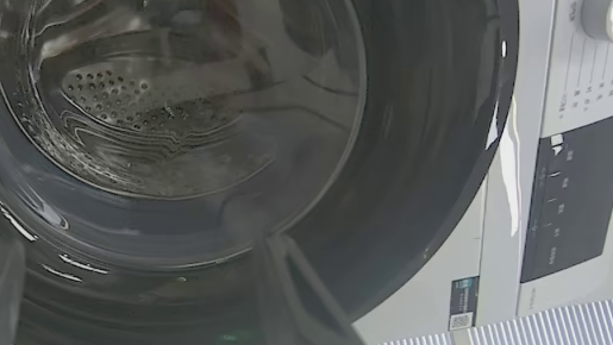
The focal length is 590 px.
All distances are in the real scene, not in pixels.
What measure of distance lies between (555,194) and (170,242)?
1.116ft

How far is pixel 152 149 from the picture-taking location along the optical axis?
1.633 feet

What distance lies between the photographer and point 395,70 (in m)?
0.447

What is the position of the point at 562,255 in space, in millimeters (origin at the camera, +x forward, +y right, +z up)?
(612, 233, -79)

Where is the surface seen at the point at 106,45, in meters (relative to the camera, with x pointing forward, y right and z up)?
(0.447, -0.157, 0.101)

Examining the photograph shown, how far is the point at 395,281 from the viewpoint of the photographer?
50.2 cm

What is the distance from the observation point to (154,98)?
0.474 m

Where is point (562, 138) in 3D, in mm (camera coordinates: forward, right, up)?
(544, 204, 26)

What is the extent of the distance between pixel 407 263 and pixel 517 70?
0.168 m

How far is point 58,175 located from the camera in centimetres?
49.1

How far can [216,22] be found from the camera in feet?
1.471

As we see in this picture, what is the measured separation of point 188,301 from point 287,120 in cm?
17.7

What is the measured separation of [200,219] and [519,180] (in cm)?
27.3

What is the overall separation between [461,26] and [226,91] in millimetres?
173

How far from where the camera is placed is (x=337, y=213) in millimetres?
491

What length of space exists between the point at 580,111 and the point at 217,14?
0.999 feet

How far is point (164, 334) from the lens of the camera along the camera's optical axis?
501 mm

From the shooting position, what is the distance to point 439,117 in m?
0.459
